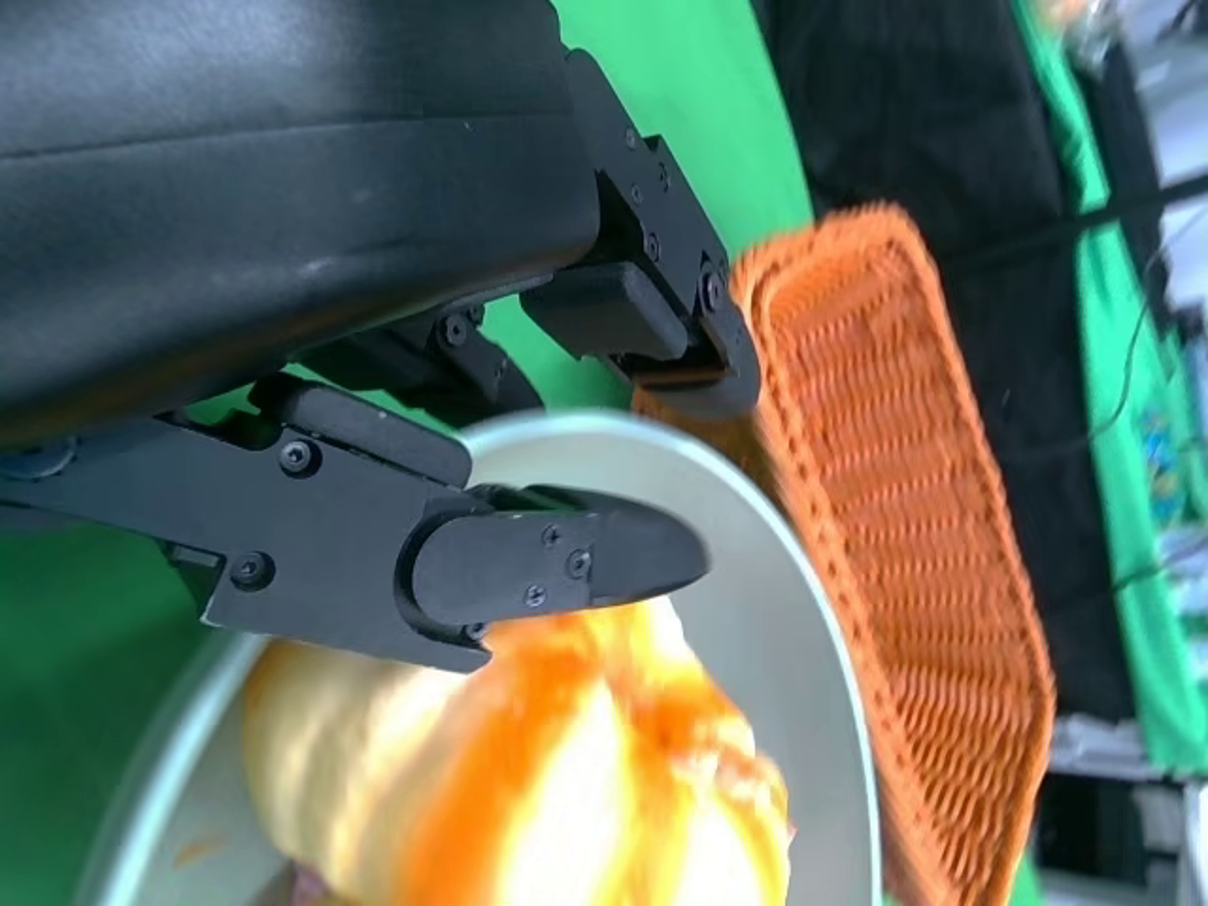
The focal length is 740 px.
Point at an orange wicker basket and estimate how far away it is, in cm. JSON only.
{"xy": [865, 442], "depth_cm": 40.6}
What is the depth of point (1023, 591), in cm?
38.8
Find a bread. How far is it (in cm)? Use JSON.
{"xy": [586, 772], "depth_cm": 11.2}
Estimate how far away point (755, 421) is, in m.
0.24
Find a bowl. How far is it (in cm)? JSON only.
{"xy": [757, 584], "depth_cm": 21.7}
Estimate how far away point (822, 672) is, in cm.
21.9
